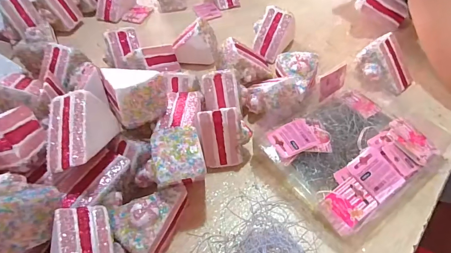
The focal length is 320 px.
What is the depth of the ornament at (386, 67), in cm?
49.0
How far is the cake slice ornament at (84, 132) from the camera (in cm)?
34.1
